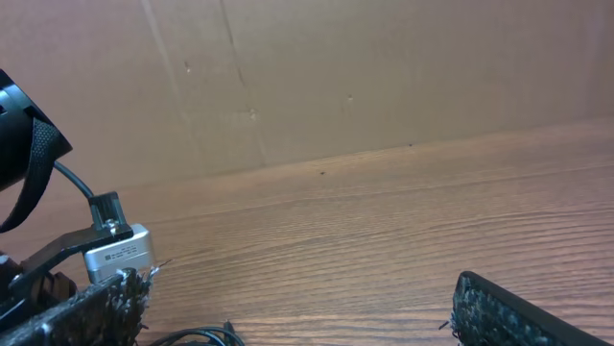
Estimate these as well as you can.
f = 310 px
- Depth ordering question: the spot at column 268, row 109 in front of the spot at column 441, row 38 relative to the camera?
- no
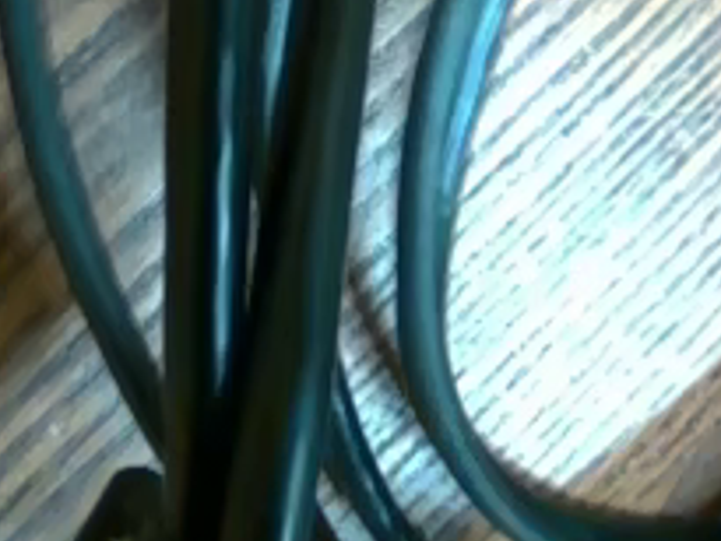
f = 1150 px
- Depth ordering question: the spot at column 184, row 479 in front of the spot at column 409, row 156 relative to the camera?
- yes
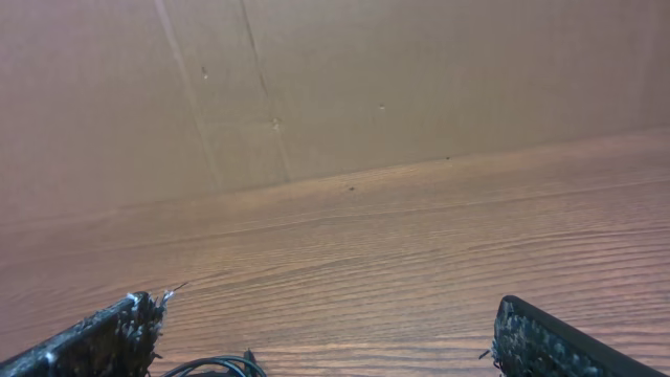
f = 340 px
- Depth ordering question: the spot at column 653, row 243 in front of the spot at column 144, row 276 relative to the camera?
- yes
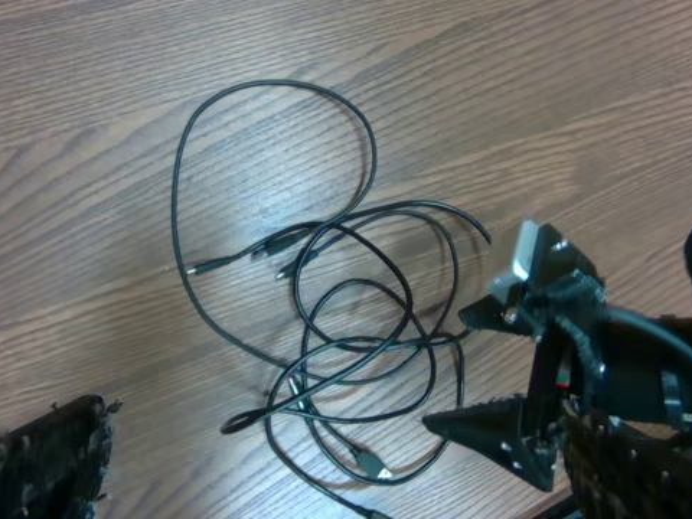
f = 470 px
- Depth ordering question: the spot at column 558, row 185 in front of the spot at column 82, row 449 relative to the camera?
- no
